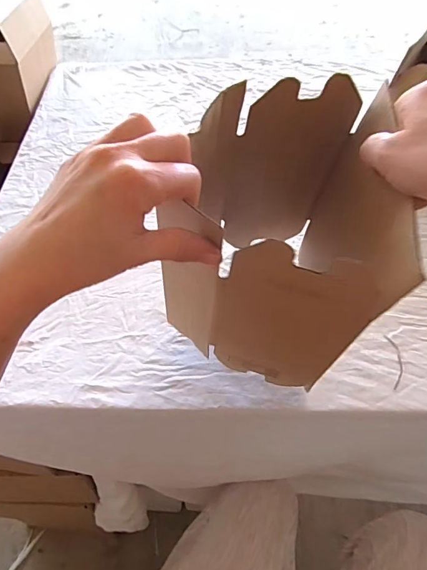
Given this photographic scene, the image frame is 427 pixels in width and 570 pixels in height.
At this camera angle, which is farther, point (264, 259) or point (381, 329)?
point (381, 329)

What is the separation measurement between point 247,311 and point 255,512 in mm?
422

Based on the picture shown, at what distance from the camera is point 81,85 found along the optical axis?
0.889m

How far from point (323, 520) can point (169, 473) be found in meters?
0.530

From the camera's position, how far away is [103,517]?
0.731 meters

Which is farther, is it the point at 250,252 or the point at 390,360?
the point at 390,360

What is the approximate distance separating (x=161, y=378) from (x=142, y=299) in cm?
11.6

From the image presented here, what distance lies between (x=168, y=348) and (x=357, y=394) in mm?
209

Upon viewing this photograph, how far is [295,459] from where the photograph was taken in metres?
0.681

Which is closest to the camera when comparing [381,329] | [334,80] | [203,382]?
[334,80]

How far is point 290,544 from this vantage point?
612 millimetres

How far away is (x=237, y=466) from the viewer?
2.239ft

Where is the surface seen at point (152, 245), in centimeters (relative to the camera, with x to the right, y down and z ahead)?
(-3.8, -2.4, 25.6)

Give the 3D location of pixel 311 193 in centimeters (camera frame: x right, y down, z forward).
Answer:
(10.4, -9.8, 46.5)

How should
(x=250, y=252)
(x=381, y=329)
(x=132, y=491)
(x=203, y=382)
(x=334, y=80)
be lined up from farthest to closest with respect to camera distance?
(x=132, y=491), (x=381, y=329), (x=203, y=382), (x=334, y=80), (x=250, y=252)

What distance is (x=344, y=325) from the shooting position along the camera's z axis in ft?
1.009

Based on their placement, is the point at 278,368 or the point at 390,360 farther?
the point at 390,360

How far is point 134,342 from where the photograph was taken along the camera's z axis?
487 millimetres

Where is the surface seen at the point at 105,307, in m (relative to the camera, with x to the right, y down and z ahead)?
(-0.137, 0.027, 0.514)

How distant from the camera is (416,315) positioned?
53.5 cm

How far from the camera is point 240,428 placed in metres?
0.688

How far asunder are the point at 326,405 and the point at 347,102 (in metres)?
0.290

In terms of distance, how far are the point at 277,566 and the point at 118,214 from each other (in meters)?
0.553
